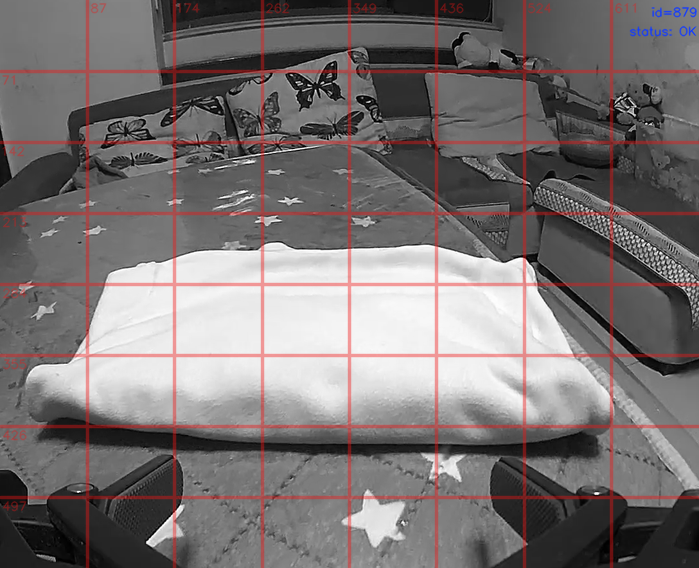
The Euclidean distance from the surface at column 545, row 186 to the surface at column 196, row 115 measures 4.4ft.
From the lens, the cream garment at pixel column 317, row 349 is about 0.7ft away.
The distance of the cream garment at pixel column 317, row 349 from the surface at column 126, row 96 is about 6.8ft.
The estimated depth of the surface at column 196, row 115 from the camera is 5.7ft.
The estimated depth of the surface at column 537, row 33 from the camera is 7.9ft.
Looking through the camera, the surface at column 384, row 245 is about 1.2ft away.
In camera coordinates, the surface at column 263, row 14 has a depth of 7.9ft.
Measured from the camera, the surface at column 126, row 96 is 6.0ft away.
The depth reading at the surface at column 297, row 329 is 0.7ft.
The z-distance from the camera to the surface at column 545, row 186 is 5.2ft.
